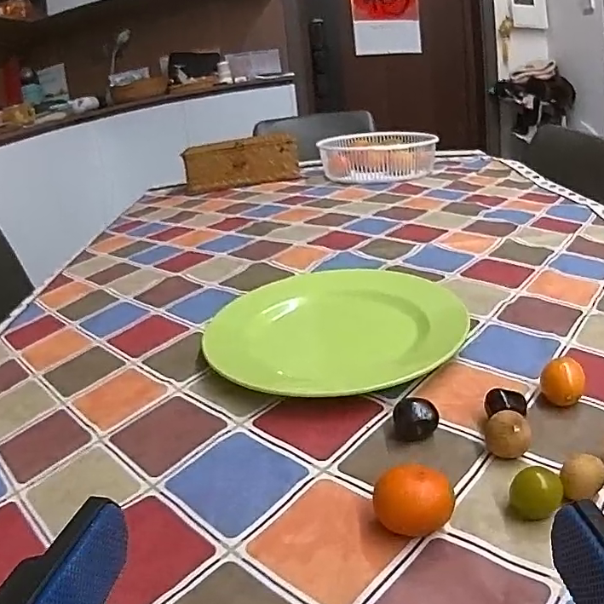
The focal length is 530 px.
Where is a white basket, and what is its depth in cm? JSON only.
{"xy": [377, 155], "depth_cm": 97.6}
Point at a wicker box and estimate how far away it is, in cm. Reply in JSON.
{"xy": [241, 163], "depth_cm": 107.4}
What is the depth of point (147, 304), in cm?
55.8
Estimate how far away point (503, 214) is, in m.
0.750
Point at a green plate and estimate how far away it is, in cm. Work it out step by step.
Location: (337, 331)
Endpoints: (200, 346), (470, 321)
Apparent span = sqrt((470 - 200)^2 + (346 - 321)^2) = 271 px
Actual span ≈ 21.9 cm
Depth = focal length * actual span / apparent span = 530 * 21.9 / 271 = 42.8 cm
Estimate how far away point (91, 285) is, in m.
0.640
